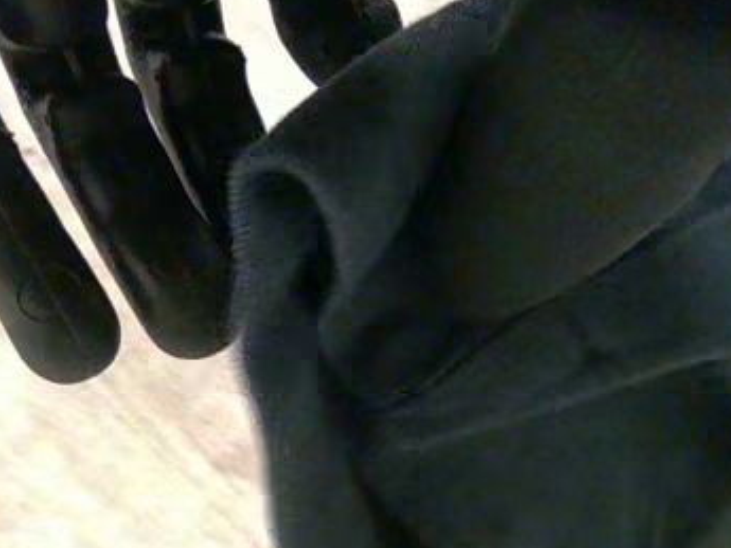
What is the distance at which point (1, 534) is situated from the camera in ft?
2.071

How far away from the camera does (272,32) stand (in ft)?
2.662

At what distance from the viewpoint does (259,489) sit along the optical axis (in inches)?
28.55

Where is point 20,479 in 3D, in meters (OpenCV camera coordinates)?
(-0.283, 0.168, 0.645)

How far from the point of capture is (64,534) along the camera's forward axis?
65.1 cm

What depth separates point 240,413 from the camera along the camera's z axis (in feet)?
2.399

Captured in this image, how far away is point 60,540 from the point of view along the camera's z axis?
648 mm

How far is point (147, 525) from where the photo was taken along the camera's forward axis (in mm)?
678

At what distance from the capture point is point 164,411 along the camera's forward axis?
0.703m

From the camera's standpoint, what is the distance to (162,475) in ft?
2.269
